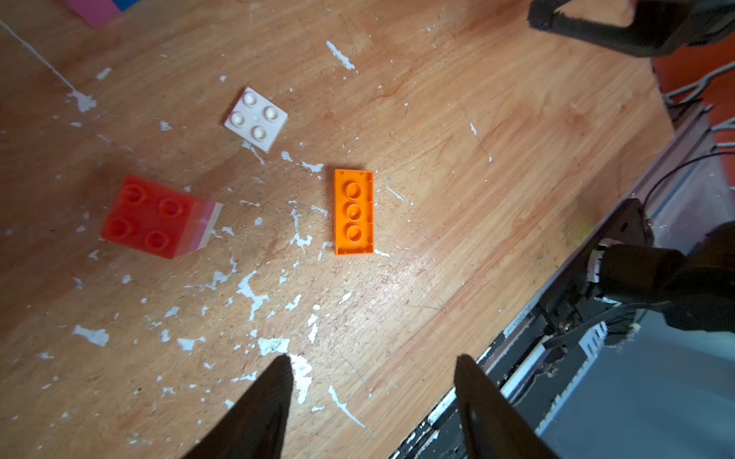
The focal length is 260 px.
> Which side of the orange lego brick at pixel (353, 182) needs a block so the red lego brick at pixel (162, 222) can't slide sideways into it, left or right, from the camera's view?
left
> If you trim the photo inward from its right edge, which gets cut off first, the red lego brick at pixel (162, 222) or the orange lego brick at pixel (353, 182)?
the orange lego brick
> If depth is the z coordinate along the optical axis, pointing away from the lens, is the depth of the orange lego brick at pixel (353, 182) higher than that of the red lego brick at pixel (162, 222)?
yes
